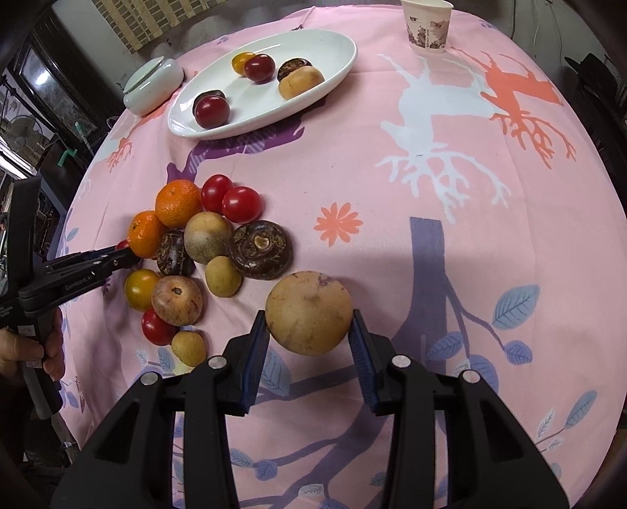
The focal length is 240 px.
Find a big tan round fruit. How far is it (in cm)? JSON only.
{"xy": [309, 312], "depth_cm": 10.1}
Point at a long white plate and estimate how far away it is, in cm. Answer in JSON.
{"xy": [333, 66], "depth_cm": 22.1}
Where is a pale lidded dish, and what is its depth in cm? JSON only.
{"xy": [153, 84], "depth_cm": 28.9}
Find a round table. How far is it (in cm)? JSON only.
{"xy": [392, 165], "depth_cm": 17.2}
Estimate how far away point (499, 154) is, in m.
0.145
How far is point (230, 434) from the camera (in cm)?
13.6
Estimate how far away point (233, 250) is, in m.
0.154
